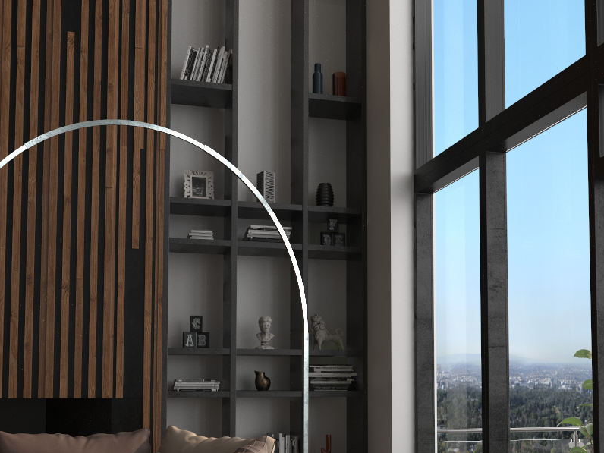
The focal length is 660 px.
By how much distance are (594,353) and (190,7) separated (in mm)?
3858

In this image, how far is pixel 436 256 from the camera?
440 cm

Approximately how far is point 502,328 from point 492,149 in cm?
96

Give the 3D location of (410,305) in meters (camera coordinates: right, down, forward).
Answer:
(0.71, 0.52, 4.40)

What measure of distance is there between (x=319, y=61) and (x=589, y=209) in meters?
3.02

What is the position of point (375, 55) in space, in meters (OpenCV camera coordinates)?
(0.51, -1.19, 5.01)

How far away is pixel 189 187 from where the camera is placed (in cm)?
495

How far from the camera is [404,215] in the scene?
4519mm

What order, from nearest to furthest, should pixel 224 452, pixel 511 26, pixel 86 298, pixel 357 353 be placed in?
pixel 224 452 < pixel 511 26 < pixel 86 298 < pixel 357 353

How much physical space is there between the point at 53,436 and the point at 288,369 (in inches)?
84.8

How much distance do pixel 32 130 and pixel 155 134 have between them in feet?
2.49

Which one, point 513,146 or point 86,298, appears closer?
point 513,146

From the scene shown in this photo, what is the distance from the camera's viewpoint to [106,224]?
4.23 m

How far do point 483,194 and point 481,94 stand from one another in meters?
0.56

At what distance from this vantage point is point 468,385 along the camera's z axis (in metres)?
3.85

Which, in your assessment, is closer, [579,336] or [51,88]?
[579,336]

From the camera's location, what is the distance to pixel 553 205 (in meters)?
3.29

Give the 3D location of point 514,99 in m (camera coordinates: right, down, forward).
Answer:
(1.11, -0.65, 3.72)

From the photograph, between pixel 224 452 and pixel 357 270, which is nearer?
pixel 224 452

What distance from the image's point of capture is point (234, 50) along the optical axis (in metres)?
4.89

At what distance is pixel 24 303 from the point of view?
4.01 meters

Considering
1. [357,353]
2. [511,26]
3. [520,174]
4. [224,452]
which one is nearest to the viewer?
[224,452]

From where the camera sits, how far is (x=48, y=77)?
14.2 ft
